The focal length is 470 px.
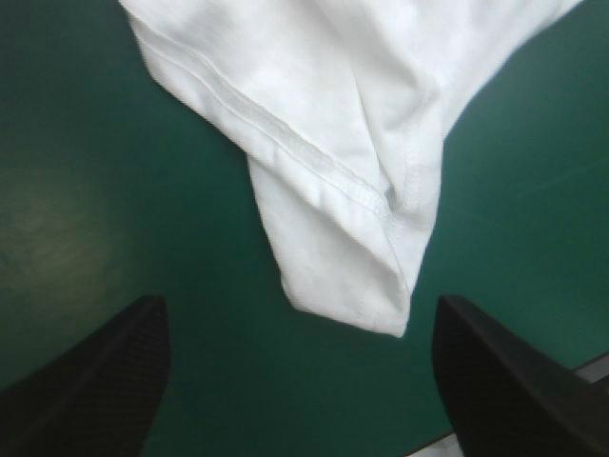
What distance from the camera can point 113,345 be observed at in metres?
0.090

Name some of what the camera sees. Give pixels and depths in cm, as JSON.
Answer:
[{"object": "T-shirt", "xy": [333, 143], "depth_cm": 18.4}, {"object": "cover", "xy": [314, 214], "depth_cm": 18.8}]

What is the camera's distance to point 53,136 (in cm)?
17.7

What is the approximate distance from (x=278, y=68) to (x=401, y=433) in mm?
176

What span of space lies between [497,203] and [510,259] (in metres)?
0.027

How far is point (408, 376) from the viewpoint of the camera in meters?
0.219

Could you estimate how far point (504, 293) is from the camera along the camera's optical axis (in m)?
0.216

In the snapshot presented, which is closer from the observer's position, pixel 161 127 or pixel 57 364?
pixel 57 364

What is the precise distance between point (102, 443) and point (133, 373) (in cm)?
1.5

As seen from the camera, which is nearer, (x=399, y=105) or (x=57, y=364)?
(x=57, y=364)

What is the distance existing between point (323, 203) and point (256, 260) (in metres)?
0.039

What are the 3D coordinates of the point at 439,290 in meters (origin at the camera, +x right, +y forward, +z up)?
(0.062, 0.211, -0.038)

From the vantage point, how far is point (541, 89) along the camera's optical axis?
0.648 feet

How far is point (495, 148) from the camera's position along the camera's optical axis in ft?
0.659

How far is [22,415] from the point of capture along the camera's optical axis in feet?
0.222

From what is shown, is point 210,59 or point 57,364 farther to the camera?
point 210,59

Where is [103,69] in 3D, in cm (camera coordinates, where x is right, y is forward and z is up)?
(-7.3, 17.6, 5.0)

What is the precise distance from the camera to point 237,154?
18.6cm
